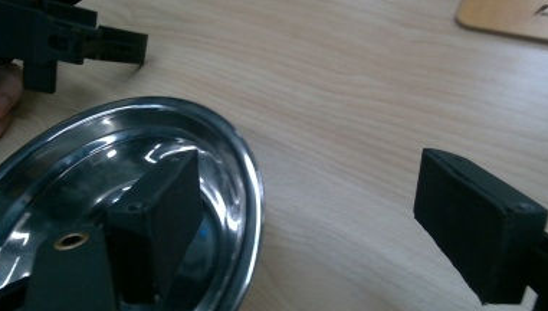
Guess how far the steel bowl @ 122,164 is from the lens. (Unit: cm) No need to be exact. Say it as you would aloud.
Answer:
seventeen centimetres
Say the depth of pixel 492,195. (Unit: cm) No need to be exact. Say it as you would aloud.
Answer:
seven centimetres
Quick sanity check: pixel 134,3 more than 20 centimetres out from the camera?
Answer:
yep
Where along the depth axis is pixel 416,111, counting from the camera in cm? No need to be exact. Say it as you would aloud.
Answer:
eighteen centimetres
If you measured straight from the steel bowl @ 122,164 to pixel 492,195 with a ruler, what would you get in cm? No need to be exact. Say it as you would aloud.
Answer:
seventeen centimetres
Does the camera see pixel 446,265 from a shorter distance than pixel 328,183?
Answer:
yep
